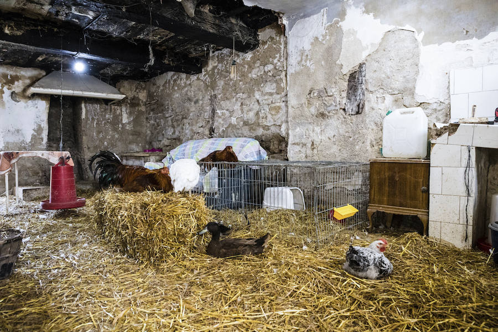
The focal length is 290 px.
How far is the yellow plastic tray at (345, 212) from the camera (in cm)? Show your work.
Opposite edges: (332, 216), (357, 209)
True size ≈ 24.6 cm
Size in pixels = √((357 − 332)² + (216 − 209)²) = 26 px
Depth = focal length × true size ÷ size in pixels = 290 × 24.6 ÷ 26 = 274.4 cm
